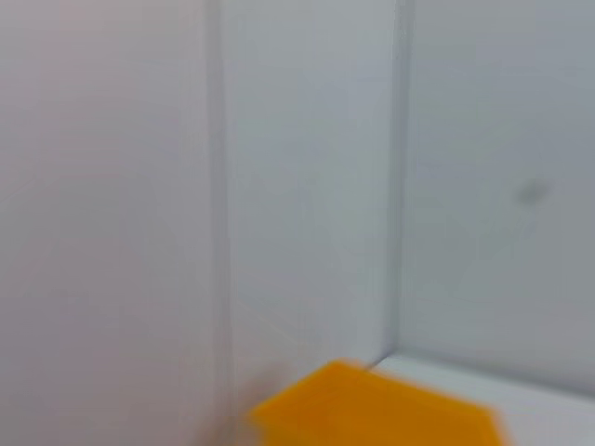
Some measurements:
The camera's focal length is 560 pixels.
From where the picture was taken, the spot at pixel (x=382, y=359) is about 90.5 centimetres away.
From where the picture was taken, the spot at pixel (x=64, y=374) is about 45.4 centimetres away.
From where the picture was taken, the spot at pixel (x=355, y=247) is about 80.1 centimetres away.
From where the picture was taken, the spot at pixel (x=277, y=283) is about 66.5 centimetres away.
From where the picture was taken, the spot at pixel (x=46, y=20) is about 40.6 centimetres away.
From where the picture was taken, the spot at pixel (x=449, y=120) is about 83.8 centimetres away.
